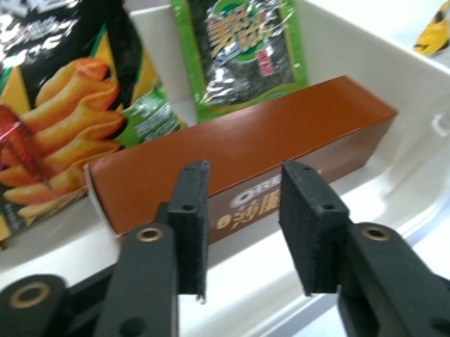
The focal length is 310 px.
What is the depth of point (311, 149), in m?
0.17
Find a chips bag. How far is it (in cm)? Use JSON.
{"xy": [21, 106], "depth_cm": 13.9}
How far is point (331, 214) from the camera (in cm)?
7.3
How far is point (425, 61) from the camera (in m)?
0.19
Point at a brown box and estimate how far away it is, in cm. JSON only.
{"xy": [253, 141], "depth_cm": 16.8}
